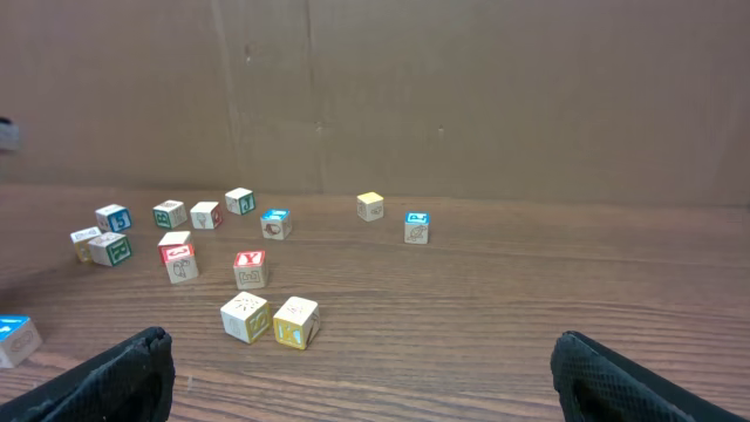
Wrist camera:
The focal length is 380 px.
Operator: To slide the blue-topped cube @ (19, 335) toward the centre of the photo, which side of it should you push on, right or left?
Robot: left
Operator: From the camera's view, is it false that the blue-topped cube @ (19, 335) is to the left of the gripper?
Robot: no
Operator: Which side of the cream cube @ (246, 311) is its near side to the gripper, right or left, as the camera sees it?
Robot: right
